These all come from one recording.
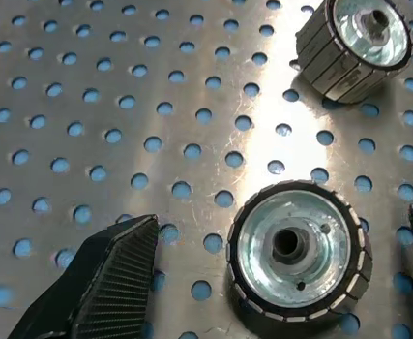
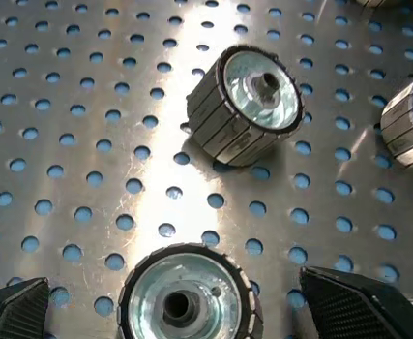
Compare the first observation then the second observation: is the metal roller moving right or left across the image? Left
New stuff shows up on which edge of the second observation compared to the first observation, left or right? Right
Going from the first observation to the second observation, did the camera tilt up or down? Up
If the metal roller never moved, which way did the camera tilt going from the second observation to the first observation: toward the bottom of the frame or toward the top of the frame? Toward the bottom of the frame
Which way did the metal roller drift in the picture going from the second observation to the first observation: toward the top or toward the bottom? Toward the top
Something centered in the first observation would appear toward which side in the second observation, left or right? Left
